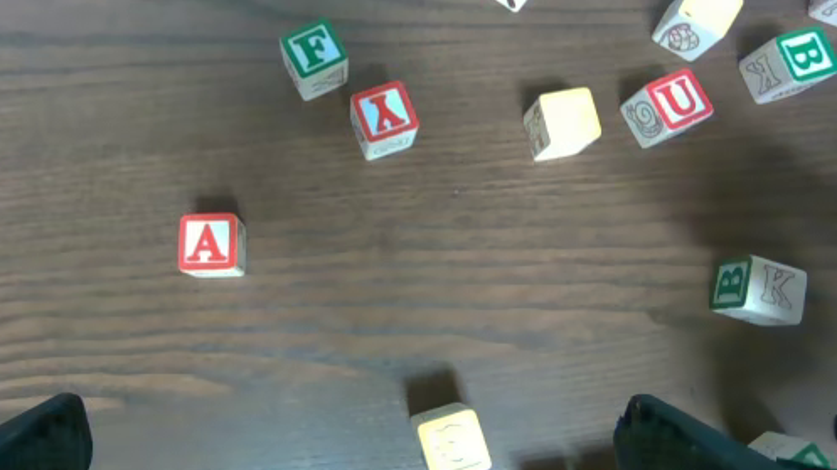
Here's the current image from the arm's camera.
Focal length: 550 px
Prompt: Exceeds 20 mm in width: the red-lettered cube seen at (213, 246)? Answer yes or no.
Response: yes

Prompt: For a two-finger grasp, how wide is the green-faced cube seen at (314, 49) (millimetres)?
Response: ~33 mm

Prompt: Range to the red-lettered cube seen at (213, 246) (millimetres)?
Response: ~285 mm

